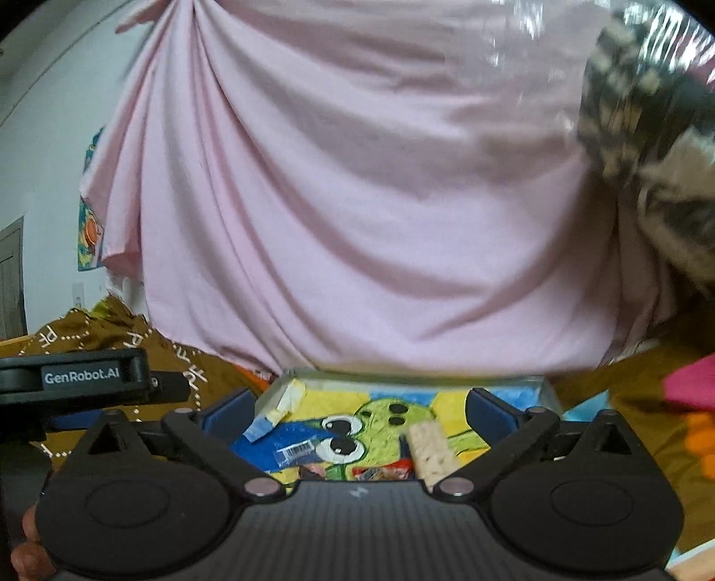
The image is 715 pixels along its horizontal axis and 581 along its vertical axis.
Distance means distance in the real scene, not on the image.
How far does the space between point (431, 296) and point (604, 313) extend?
0.841 ft

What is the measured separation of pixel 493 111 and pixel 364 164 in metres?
0.21

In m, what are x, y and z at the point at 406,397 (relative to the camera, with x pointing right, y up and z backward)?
(0.060, -0.112, -0.421)

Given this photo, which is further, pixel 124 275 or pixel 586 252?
pixel 124 275

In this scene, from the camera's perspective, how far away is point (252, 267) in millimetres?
447

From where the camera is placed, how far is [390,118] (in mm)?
412

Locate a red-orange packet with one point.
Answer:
(384, 470)

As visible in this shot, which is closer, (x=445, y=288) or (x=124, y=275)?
(x=445, y=288)

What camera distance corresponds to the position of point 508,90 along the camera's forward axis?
372mm

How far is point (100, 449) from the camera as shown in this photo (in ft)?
0.20

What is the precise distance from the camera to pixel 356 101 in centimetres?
42.4

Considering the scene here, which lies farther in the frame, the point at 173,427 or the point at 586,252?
the point at 586,252

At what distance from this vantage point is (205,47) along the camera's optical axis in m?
0.44

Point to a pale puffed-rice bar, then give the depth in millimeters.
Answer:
(430, 447), 277 millimeters

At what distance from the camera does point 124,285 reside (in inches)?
21.34

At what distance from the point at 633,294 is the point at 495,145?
296 mm

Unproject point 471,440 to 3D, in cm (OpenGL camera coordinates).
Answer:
(12.2, -14.3, -33.4)

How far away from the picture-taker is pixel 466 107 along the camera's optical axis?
1.346ft

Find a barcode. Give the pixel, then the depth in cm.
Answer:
(297, 450), 34.6 cm

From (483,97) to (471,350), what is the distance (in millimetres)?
371
